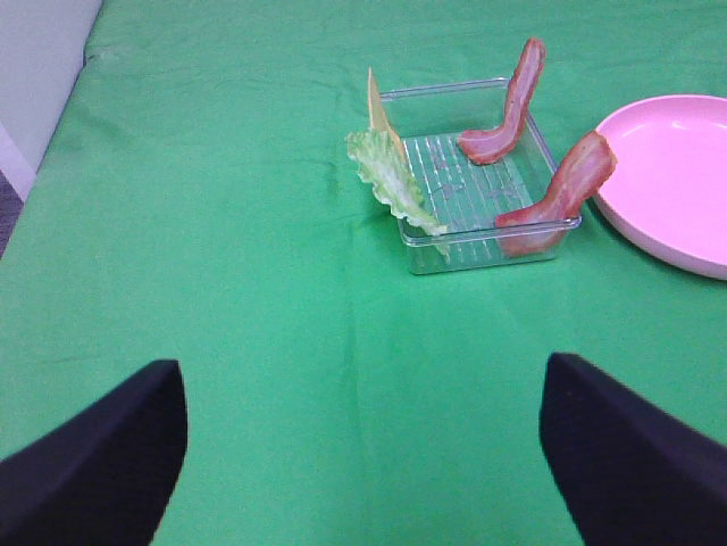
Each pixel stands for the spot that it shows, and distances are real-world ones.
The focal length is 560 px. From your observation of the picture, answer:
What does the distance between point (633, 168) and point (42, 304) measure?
510mm

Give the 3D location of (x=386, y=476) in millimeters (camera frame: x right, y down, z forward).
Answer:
(16, 141, 348)

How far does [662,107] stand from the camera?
0.530m

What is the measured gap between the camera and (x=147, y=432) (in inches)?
3.95

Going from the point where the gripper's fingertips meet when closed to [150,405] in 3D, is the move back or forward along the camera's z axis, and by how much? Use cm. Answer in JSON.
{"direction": "back", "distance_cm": 2.0}

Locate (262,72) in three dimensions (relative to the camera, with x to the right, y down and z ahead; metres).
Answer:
(-0.113, -0.203, 0.650)

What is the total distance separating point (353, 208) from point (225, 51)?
1.036 feet

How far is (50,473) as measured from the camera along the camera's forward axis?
75 mm

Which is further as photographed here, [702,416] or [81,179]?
[81,179]

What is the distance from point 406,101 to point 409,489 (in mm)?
348

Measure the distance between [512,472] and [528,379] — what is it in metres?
0.065

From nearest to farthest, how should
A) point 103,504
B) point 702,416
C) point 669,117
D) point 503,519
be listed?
point 103,504, point 503,519, point 702,416, point 669,117

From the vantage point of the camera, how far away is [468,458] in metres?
0.353

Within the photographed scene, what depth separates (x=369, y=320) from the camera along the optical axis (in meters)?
0.423

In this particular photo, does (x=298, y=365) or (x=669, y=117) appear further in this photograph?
(x=669, y=117)

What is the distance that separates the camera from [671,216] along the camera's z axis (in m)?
0.469

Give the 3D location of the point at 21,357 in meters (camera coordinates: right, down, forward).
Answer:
(-0.250, 0.080, 0.416)

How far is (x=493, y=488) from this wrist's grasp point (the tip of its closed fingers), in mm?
260

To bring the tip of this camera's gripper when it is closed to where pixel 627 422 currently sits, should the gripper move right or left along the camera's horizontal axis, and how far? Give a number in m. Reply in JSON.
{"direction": "right", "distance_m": 0.042}

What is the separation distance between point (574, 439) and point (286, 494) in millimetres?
278

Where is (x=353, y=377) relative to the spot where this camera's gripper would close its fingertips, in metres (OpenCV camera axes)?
(-0.005, 0.058, 0.272)

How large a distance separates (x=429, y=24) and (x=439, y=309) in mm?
430

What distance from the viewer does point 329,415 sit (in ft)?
1.230

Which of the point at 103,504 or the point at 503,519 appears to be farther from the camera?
the point at 503,519

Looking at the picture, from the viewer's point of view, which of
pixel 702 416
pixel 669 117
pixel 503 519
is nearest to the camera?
pixel 503 519

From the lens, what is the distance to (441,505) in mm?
336

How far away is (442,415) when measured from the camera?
37.1cm
